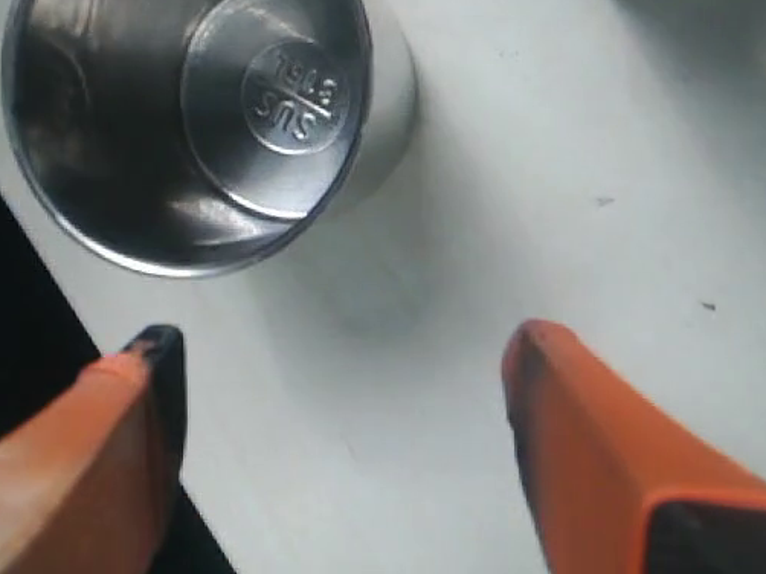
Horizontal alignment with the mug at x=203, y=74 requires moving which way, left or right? Should be left.
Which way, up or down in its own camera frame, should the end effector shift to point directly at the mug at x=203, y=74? Shift up.
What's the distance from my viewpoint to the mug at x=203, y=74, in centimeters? The mug at x=203, y=74 sits about 21.4 cm away.
